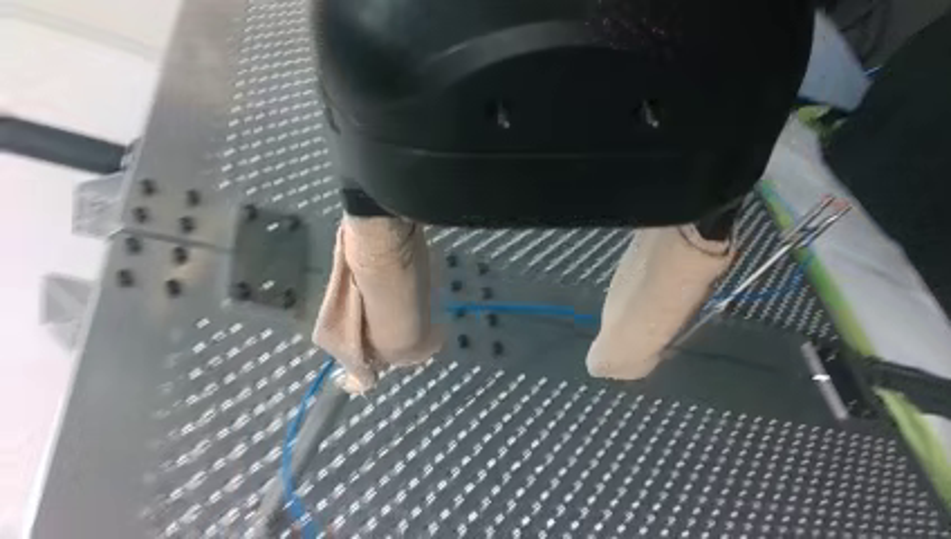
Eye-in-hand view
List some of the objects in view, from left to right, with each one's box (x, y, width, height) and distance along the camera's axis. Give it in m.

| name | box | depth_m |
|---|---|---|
| silver metal rod | [251, 371, 99, 168] | 0.298 |
| blue cable | [444, 301, 155, 25] | 0.549 |
| silver metal rod | [801, 341, 49, 79] | 0.752 |

